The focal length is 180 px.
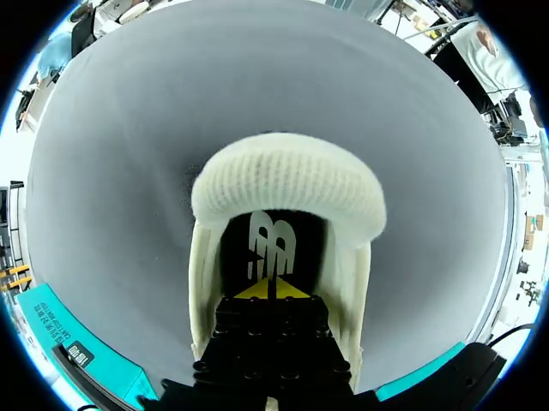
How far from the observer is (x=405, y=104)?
0.152 metres

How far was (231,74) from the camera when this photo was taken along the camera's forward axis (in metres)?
0.140

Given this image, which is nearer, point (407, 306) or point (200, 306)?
point (200, 306)

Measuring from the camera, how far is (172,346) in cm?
14.3

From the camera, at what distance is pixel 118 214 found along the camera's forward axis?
13.8 centimetres

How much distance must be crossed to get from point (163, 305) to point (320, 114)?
24.3 centimetres

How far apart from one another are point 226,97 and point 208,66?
0.179 feet

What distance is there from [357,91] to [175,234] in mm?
230

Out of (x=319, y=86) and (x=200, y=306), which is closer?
(x=200, y=306)

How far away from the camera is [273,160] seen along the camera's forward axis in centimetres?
4.6

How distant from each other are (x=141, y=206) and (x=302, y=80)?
199mm

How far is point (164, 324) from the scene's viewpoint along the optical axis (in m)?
0.143

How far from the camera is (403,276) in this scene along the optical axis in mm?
155

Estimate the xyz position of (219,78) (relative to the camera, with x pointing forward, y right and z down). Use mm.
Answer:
(140, -54, -132)

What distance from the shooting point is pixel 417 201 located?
0.154 metres

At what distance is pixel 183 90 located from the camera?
13.8cm

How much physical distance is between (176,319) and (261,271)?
4.84 inches

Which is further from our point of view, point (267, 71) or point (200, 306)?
point (267, 71)

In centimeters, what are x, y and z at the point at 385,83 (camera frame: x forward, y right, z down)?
(15.0, 13.9, -15.7)

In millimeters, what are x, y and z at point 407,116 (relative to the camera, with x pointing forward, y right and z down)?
(152, 162, -114)

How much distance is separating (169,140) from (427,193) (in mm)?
282
